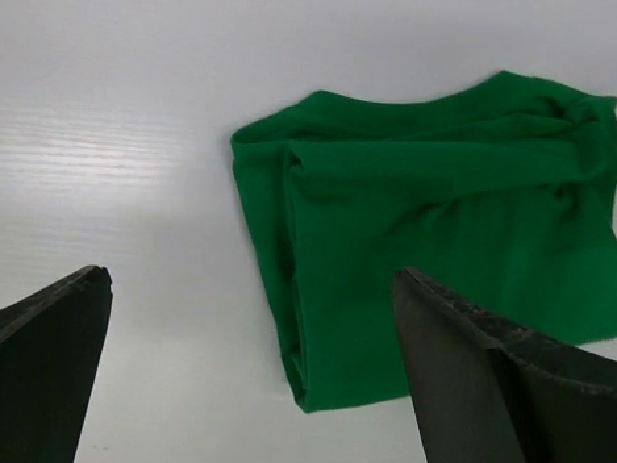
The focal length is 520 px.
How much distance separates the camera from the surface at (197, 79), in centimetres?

31.6 centimetres from the camera.

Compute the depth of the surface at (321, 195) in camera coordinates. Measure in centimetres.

That's 31.8 centimetres.

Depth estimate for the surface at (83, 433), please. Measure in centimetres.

Looks like 32.5 centimetres.

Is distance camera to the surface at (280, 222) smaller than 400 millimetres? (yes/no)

Yes.

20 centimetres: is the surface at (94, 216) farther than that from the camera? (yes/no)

Yes.

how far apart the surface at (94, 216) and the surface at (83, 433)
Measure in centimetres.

Around 14.2 centimetres.

